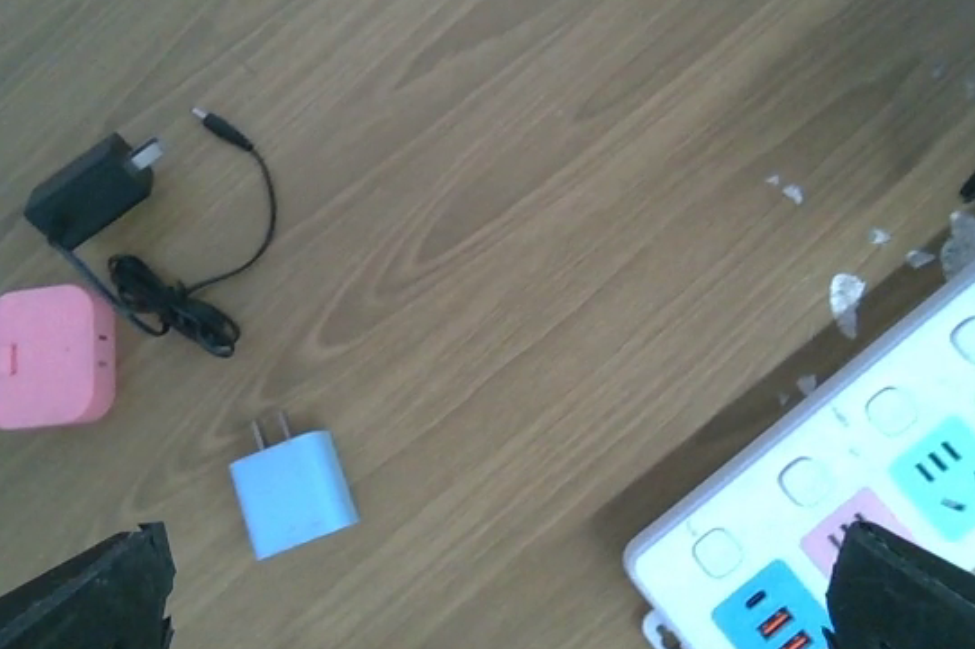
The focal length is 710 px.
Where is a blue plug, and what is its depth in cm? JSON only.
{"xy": [292, 494], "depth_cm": 29.0}
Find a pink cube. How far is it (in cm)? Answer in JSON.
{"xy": [53, 356], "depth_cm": 32.4}
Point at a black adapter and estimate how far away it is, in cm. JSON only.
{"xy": [89, 191], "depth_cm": 31.6}
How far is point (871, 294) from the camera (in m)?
0.30
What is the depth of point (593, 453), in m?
0.30
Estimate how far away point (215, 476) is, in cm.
32.3
